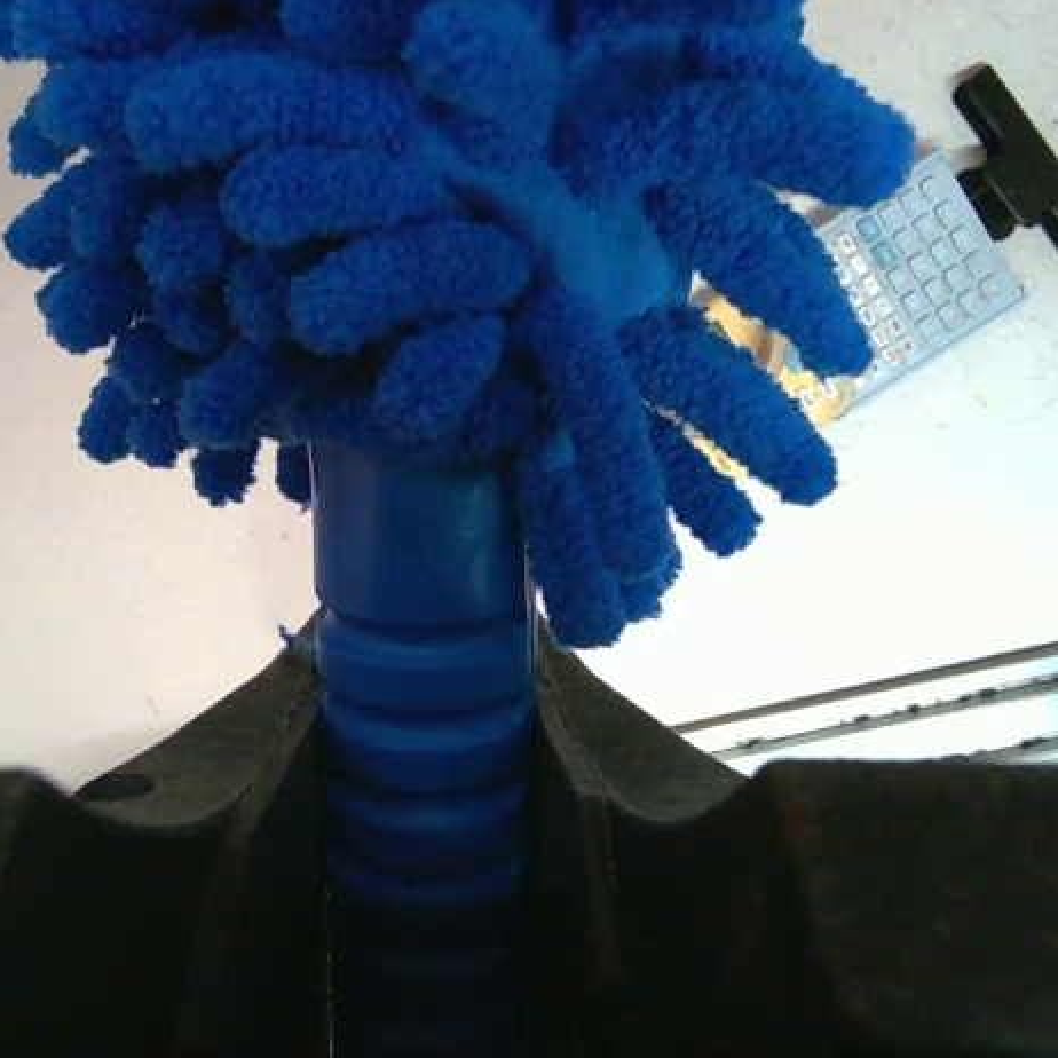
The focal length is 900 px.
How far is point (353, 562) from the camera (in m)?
0.10
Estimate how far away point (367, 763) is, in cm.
10.0
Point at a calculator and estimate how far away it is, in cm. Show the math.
Location: (924, 273)
Edges: (834, 218), (925, 361)
Apparent size = sqrt((925 - 834)**2 + (361 - 218)**2) = 169 px
True size ~ 7.7 cm
Distance from the camera = focal length * true size / apparent size = 900 * 7.7 / 169 = 41.0 cm
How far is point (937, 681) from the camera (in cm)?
43.6
